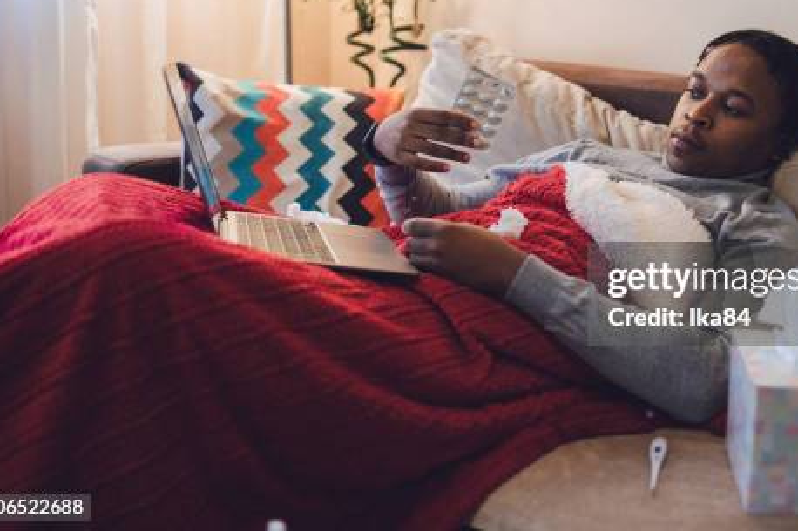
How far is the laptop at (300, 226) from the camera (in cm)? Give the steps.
Edges: (163, 72), (416, 274)
Actual size ≈ 43.1 cm
Apparent size = √((416 − 163)² + (274 − 72)²) = 324 px
Focal length ≈ 960 px
Depth = focal length × actual size / apparent size = 960 × 43.1 / 324 = 127.7 cm
